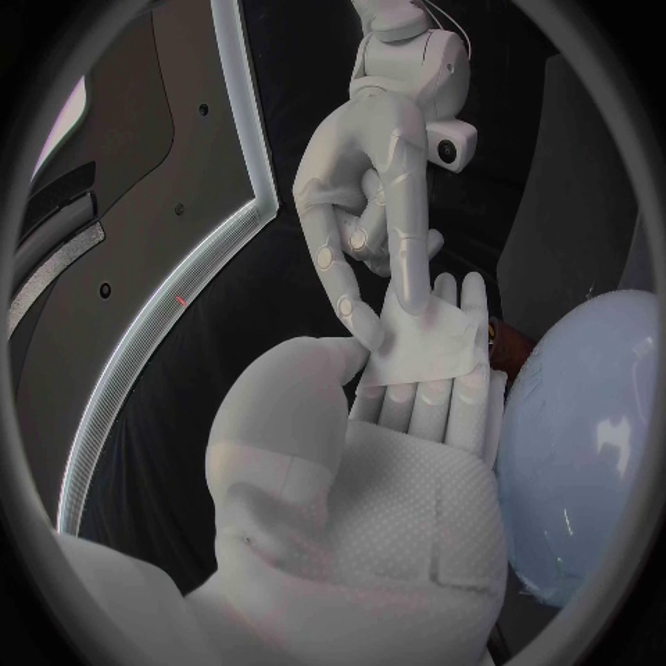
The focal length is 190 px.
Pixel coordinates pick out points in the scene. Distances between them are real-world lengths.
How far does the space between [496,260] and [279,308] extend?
1.24m

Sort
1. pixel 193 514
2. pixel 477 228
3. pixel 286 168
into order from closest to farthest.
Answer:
pixel 193 514, pixel 477 228, pixel 286 168

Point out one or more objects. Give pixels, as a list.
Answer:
- folded mask (423, 346)

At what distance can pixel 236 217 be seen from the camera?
3.954 ft

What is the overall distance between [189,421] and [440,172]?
169.8cm

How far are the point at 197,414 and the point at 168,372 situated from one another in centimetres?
39.0

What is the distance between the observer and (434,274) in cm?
85.3

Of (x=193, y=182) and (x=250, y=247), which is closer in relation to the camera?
(x=193, y=182)

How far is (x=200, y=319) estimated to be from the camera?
1.06 meters

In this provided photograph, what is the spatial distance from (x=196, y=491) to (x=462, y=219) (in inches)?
70.28

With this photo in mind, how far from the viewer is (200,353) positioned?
94.2cm

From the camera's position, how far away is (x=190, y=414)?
0.78 m

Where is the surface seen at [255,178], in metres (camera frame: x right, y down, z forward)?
(-0.624, -0.974, 1.204)

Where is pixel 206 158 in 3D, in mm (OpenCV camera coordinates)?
(-835, -902, 837)

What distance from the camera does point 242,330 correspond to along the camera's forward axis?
0.97 metres

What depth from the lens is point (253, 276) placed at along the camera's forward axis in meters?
1.16

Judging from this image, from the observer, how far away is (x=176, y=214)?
0.84 metres

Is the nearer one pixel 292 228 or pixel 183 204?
pixel 183 204
